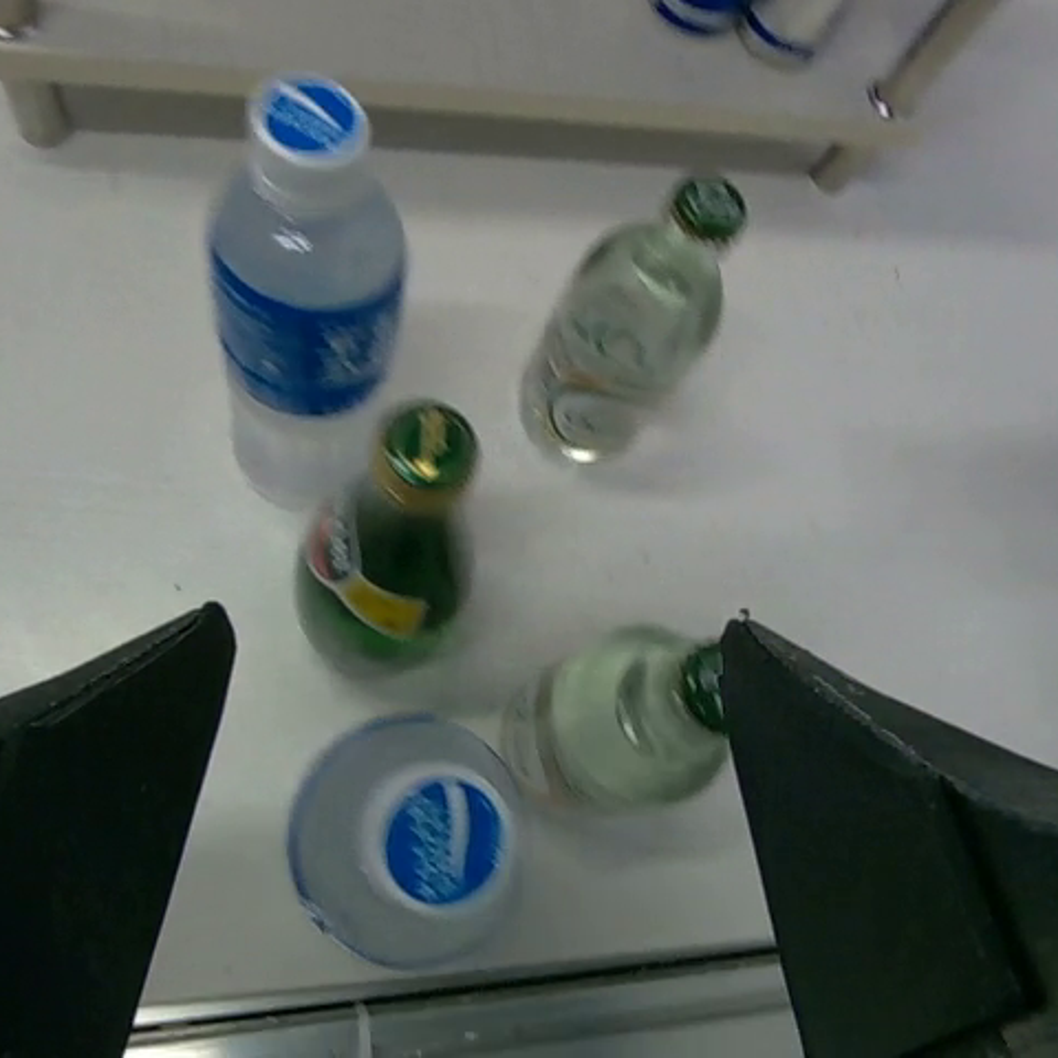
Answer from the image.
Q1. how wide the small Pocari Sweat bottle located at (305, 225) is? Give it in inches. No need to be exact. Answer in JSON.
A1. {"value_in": 2}

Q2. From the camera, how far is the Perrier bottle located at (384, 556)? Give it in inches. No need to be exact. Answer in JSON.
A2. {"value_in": 10}

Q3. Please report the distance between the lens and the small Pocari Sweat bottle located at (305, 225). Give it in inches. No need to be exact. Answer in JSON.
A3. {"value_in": 9}

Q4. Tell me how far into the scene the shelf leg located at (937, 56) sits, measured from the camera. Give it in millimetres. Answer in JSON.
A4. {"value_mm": 461}

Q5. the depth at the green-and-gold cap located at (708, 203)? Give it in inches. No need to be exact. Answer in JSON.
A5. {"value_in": 12}

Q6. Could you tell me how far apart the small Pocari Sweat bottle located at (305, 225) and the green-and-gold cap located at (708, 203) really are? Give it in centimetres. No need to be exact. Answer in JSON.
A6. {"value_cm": 14}

